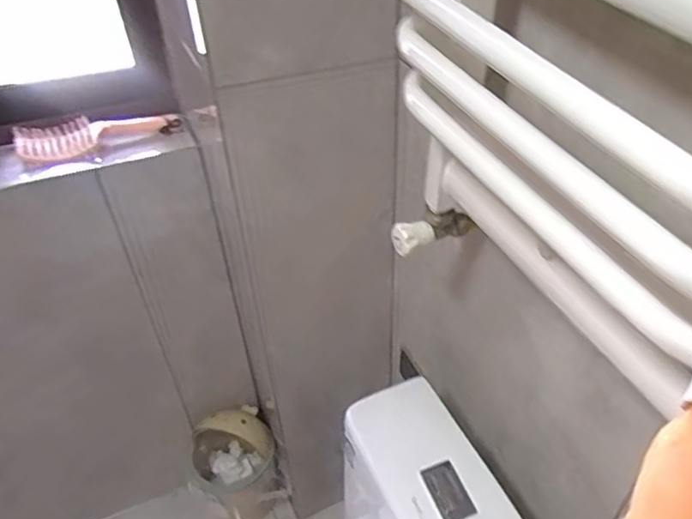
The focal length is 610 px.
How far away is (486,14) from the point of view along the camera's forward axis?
54.5cm

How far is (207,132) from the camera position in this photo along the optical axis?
107.8 centimetres

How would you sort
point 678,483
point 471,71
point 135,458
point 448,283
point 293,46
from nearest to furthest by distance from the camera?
point 678,483 < point 471,71 < point 293,46 < point 448,283 < point 135,458

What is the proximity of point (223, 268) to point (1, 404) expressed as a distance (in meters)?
0.45

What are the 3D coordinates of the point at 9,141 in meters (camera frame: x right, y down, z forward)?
(-0.490, -0.174, 0.991)

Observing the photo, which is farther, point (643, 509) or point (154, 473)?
point (154, 473)

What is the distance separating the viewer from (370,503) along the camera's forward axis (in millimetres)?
919

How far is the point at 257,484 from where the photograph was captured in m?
1.53

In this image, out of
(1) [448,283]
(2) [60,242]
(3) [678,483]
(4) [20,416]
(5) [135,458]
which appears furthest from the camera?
(5) [135,458]

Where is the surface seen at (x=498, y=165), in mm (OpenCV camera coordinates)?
(146, -89, 566)

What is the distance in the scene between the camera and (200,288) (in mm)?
1213

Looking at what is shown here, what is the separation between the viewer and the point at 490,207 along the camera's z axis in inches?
24.78

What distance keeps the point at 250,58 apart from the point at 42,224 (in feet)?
1.59

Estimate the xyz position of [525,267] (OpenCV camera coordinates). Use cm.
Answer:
(19.7, 0.8, 64.7)

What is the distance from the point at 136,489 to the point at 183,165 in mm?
825

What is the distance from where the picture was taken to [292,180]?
3.127 ft

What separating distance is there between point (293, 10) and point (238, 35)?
7.3 cm

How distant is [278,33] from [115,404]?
0.88 metres

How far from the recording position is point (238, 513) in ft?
5.05

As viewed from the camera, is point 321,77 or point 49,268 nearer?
point 321,77

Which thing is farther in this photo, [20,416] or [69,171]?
[20,416]

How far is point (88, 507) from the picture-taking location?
1.45 m

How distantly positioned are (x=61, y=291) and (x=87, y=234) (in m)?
0.12
